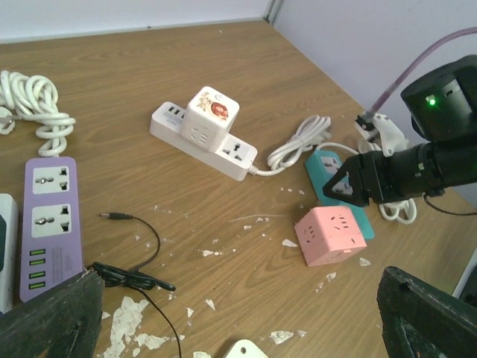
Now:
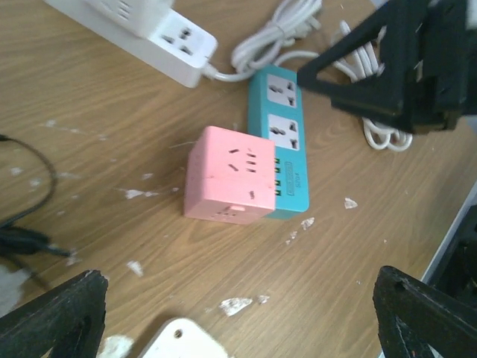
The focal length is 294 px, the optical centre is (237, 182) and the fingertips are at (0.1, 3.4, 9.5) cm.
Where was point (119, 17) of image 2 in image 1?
[199, 142]
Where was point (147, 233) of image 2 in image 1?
[217, 280]
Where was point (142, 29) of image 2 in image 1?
[212, 147]
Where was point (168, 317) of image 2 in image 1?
[234, 340]
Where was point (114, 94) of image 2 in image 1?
[192, 187]
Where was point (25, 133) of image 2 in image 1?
[142, 214]
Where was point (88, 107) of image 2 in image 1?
[176, 196]
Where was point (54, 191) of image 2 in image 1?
[159, 250]
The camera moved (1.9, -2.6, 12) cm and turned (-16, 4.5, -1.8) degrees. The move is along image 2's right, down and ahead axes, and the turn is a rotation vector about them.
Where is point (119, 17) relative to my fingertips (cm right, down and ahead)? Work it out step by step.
Match in image 1: (199, 142)
Lens distortion: small
Without the rotation = (199, 142) rotated by (16, -4.5, 1.8) degrees = (174, 50)
Parallax in x = 174 - 119 = 55 px
Pixels from centre = 174 - 237 = -63 px
Depth = (focal length · move right - pixels from centre · move ahead) / parallax = (294 · 1.9 - (-63) · 12) / 55 = (558.6 - (-756)) / 55 = 1314.6 / 55 = 23.9 cm
Right of the camera ≈ -9.8 cm
Down from the camera ≈ -13.5 cm
From the fingertips = (right, down, depth) - fingertips = (-9.8, -13.5, 23.9) - (0.1, 3.4, 9.5) = (-9.9, -16.9, 14.4) cm
Between the fingers? no
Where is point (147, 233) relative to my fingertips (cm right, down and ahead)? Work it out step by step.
Match in image 1: (217, 280)
Lens distortion: small
Without the rotation = (217, 280) rotated by (16, -4.5, 1.8) degrees = (193, 194)
Parallax in x = 193 - 147 = 46 px
Pixels from centre = 193 - 237 = -44 px
Depth = (focal length · move right - pixels from centre · move ahead) / parallax = (294 · 1.9 - (-44) · 12) / 46 = (558.6 - (-528)) / 46 = 1086.6 / 46 = 23.6 cm
Right of the camera = (x - centre x) · depth / focal length = (147 - 237) · 23.6 / 294 = -7.2 cm
Down from the camera = (y - centre y) · depth / focal length = (233 - 182) · 23.6 / 294 = 4.1 cm
From the fingertips = (right, down, depth) - fingertips = (-7.2, 4.1, 23.6) - (0.1, 3.4, 9.5) = (-7.3, 0.7, 14.1) cm
Between the fingers? no
